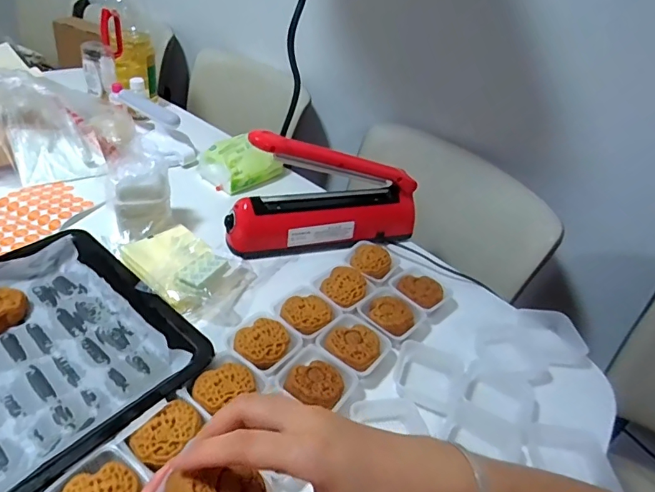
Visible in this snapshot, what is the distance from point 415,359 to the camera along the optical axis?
22.92 inches

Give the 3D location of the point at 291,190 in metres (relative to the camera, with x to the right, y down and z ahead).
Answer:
(-0.072, -0.107, 0.880)

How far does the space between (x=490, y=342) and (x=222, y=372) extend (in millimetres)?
352

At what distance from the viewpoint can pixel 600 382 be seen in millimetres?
597

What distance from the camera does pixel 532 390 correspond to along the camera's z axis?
591mm

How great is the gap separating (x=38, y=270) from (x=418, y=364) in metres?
0.50

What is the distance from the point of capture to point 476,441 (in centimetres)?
52.2

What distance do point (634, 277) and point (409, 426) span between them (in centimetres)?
58.6

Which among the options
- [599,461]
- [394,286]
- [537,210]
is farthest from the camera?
[537,210]

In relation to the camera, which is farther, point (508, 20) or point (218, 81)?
point (218, 81)

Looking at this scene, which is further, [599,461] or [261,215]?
[261,215]

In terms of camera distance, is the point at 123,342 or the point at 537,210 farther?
the point at 537,210

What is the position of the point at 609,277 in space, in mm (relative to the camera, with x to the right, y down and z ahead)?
(519, 57, 894)

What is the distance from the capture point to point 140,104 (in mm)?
841

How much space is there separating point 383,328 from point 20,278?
0.47m

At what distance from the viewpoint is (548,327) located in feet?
2.21

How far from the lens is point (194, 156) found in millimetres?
848

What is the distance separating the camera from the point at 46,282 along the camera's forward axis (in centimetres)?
57.3

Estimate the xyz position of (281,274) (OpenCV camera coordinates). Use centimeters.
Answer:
(-6.7, 4.0, 65.8)

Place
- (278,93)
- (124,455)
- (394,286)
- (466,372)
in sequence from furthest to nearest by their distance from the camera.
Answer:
(278,93)
(394,286)
(466,372)
(124,455)

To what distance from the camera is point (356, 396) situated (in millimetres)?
533

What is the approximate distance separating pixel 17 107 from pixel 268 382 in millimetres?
621

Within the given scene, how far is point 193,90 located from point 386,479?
1134 mm
